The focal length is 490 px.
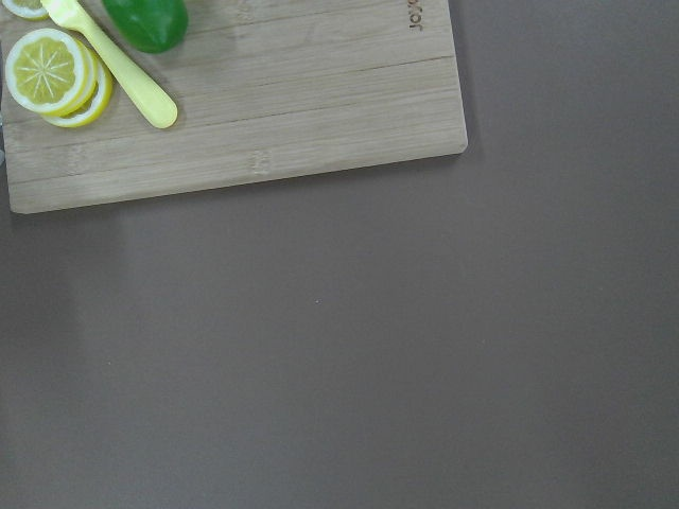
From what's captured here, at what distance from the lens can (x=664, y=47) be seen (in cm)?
34.3

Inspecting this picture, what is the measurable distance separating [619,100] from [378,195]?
0.592 ft

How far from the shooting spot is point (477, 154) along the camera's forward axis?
0.349m

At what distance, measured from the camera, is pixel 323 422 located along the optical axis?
0.350 meters

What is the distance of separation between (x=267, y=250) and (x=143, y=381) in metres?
0.131

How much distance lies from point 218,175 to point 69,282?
138mm

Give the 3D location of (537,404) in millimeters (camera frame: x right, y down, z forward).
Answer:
(137, 102, 343)

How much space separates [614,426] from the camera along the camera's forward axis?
1.113 ft

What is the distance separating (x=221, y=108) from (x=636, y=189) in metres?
0.295

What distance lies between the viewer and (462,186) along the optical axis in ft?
1.145

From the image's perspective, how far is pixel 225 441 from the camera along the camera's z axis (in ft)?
1.162

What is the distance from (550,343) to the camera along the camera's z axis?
1.125ft

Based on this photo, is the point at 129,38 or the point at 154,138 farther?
the point at 154,138

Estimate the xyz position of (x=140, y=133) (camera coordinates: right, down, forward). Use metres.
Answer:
(-0.141, -0.088, 0.349)

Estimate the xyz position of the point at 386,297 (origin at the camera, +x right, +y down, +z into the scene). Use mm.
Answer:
(33, 28, 350)

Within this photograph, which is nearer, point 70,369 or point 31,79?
point 31,79

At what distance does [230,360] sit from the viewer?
355 mm

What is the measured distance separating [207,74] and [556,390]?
12.96 inches

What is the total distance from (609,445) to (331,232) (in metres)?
0.243

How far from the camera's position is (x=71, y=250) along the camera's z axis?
36.4cm
